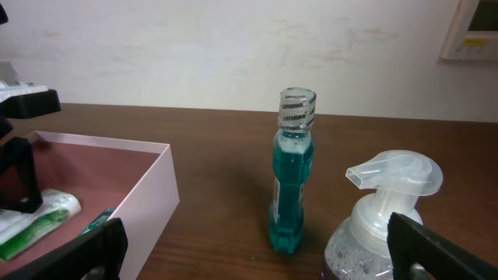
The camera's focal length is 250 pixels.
Query: What is the remaining forward travel for the fingers to reach the small bottle near <401, 173> (inches)?
Result: Close to 1.8 inches.
Query: am I lined up on the small bottle near <401, 173> to within 1.7 inches
Result: no
Query: How far is the blue mouthwash bottle near <292, 140> from where the fingertips are (inches)?
Result: Something like 5.2 inches.
